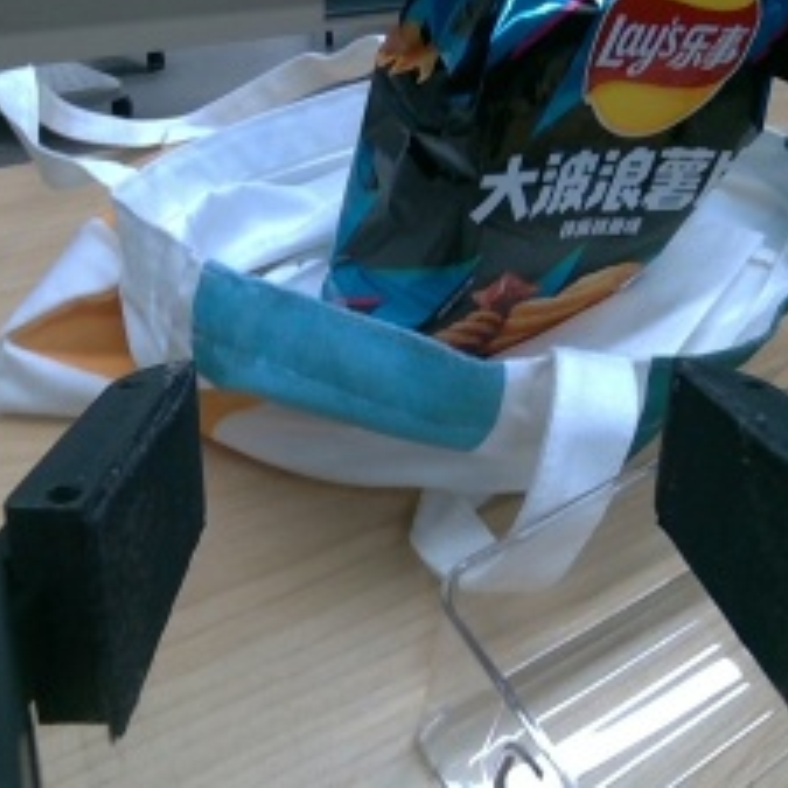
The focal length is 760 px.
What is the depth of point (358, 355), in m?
0.212
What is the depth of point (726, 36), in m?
0.231
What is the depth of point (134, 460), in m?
0.078
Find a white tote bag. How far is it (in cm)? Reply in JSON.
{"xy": [341, 397], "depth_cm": 21.6}
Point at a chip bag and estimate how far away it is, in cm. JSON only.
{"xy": [569, 106], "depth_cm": 22.5}
